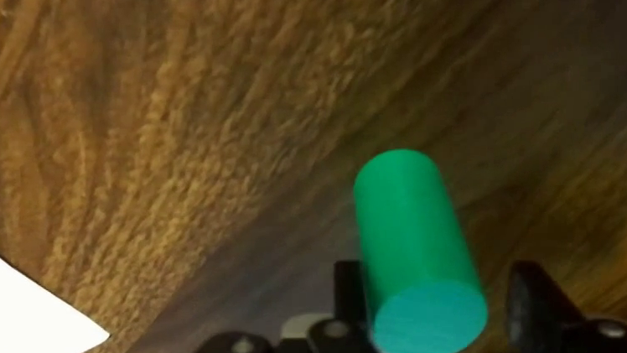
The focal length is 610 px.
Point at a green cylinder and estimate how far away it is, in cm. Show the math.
Position in the image: (416, 234)
Edges: (363, 264), (467, 246)
Size in pixels = sqrt((467 - 363)^2 + (264 - 246)^2) = 106 px
Actual size ≈ 2.6 cm
Distance from the camera = focal length * actual size / size in pixels = 610 * 2.6 / 106 = 15.0 cm
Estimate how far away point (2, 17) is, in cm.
15.7
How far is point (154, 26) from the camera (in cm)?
16.1
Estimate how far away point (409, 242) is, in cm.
15.0
